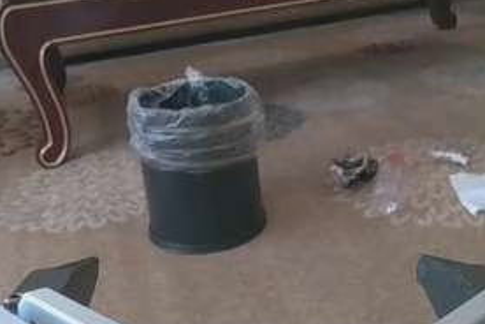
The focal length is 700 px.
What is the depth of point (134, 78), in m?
2.499
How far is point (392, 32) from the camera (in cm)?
277.4
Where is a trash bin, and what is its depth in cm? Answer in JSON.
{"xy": [195, 127], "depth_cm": 116.1}
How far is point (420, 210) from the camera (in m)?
1.284
